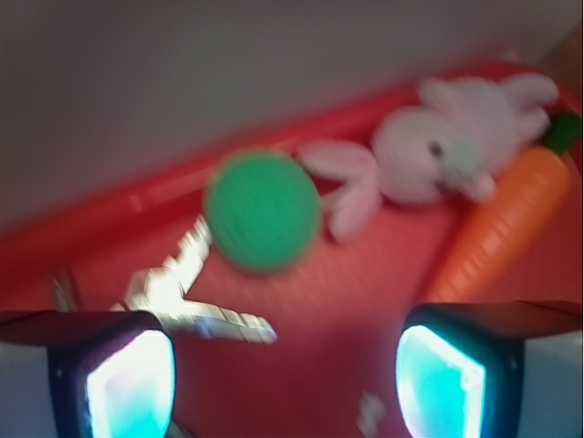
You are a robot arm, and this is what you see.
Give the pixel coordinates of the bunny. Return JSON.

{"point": [439, 151]}

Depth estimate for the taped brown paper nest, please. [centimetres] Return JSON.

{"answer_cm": null}

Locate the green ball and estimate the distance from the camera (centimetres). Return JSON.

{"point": [262, 211], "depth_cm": 10.8}

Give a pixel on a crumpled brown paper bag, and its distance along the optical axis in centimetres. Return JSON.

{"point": null, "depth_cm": null}

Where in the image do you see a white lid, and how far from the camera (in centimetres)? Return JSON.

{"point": null, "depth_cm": null}

